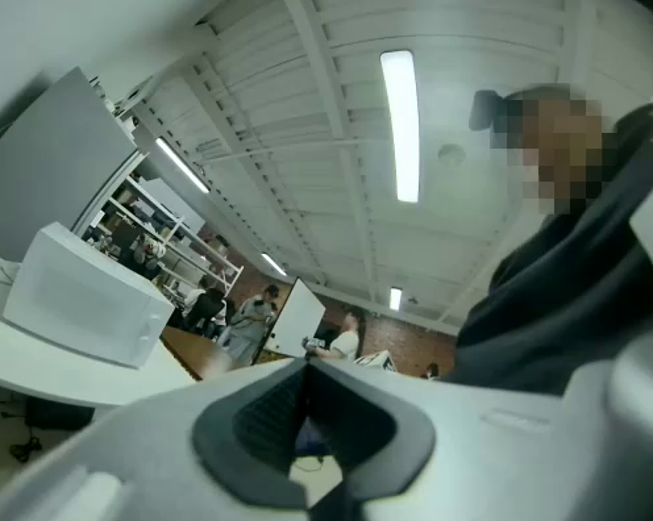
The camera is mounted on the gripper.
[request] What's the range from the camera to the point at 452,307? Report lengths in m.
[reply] 3.80 metres
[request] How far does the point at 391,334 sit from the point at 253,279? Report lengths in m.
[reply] 4.14 metres
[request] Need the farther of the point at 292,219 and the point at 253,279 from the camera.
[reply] the point at 253,279
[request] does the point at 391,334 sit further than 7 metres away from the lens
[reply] no
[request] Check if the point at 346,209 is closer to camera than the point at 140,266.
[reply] no
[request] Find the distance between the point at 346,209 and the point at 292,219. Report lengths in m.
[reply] 1.16 metres
